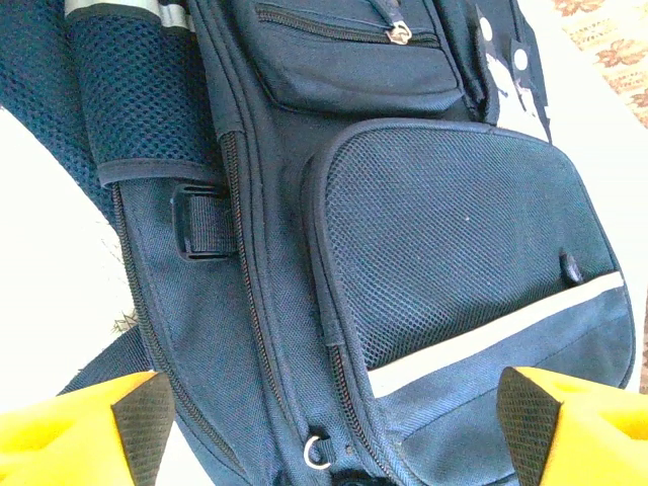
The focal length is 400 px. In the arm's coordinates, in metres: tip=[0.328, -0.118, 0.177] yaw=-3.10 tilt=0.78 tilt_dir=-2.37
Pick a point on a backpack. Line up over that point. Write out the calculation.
Backpack: at (331, 182)
Where the gripper would land: (211, 335)
Offset right in the picture ≈ 0.030 m
Offset up in the picture ≈ 0.059 m
Picture right, in the arm's axes = (cos(yaw), sin(yaw)) = (cos(-3.10), sin(-3.10)) = (-0.999, -0.042)
Picture up, in the arm's axes = (-sin(yaw), cos(yaw)) = (0.042, -0.999)
Move = offset right × picture right + offset up × picture up = 0.030 × (-0.999, -0.042) + 0.059 × (0.042, -0.999) = (-0.027, -0.060) m
Target = tip + move = (0.328, -0.118) + (-0.027, -0.060) = (0.301, -0.178) m
Length of the move = √((-0.027)² + (-0.060)²) = 0.066 m
Lined up already (within 0.02 m)? 0.066 ≥ 0.02, so no
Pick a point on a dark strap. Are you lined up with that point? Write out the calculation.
Dark strap: at (125, 356)
Where the gripper would land: (211, 335)
Offset right in the picture ≈ -0.024 m
Offset up in the picture ≈ -0.017 m
Picture right, in the arm's axes = (cos(yaw), sin(yaw)) = (cos(-3.10), sin(-3.10)) = (-0.999, -0.042)
Picture up, in the arm's axes = (-sin(yaw), cos(yaw)) = (0.042, -0.999)
Move = offset right × picture right + offset up × picture up = -0.024 × (-0.999, -0.042) + (-0.017) × (0.042, -0.999) = (0.023, 0.018) m
Target = tip + move = (0.328, -0.118) + (0.023, 0.018) = (0.351, -0.100) m
Length of the move = √(0.023² + 0.018²) = 0.029 m
Lined up (within 0.02 m)? 0.029 ≥ 0.02, so no
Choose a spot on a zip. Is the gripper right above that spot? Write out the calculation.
Zip: at (145, 324)
Where the gripper would land: (211, 335)
Offset right in the picture ≈ -0.023 m
Offset up in the picture ≈ 0.005 m
Picture right, in the arm's axes = (cos(yaw), sin(yaw)) = (cos(-3.10), sin(-3.10)) = (-0.999, -0.042)
Picture up, in the arm's axes = (-sin(yaw), cos(yaw)) = (0.042, -0.999)
Move = offset right × picture right + offset up × picture up = -0.023 × (-0.999, -0.042) + 0.005 × (0.042, -0.999) = (0.023, -0.004) m
Target = tip + move = (0.328, -0.118) + (0.023, -0.004) = (0.351, -0.122) m
Length of the move = √(0.023² + (-0.004)²) = 0.023 m
Lined up (within 0.02 m)? 0.023 ≥ 0.02, so no
